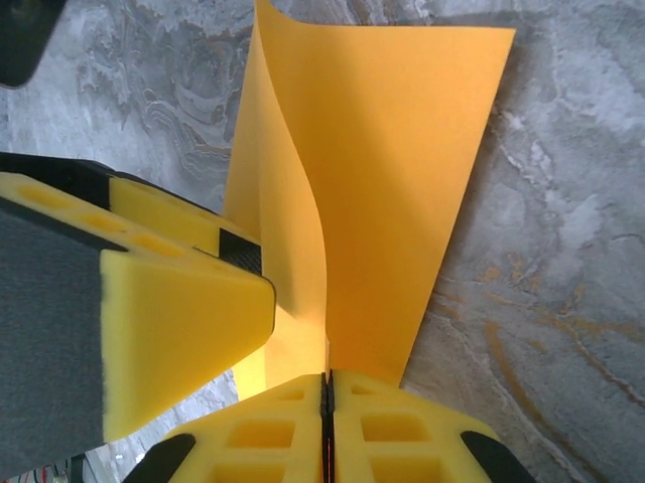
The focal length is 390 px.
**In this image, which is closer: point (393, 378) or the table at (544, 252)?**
Going with the table at (544, 252).

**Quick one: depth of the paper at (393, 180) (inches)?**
3.7 inches.

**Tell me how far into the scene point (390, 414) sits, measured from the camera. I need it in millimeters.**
Approximately 71 millimeters.

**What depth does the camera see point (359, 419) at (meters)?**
It's roughly 0.069 meters from the lens.

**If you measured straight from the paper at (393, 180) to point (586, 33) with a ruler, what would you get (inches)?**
It comes to 1.8 inches.

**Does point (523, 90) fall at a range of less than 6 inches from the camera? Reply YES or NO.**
YES.

